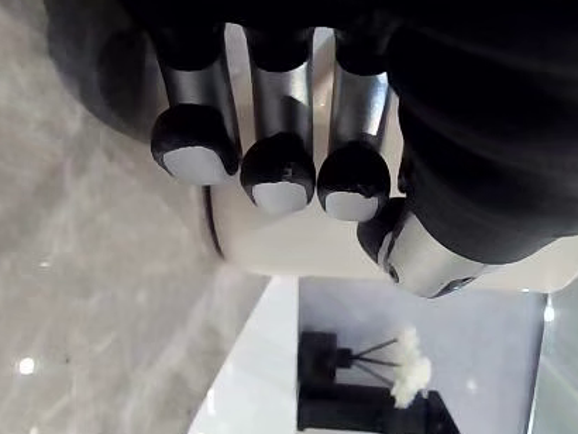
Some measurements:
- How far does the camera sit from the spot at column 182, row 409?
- It's roughly 6.0 in from the lens.
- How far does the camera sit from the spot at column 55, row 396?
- It's roughly 3.3 in from the lens.
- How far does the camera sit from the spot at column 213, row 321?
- It's roughly 7.0 in from the lens.
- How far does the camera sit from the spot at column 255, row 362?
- It's roughly 16.5 in from the lens.
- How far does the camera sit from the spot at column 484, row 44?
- It's roughly 2.0 in from the lens.
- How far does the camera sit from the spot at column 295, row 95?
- It's roughly 4.4 in from the lens.
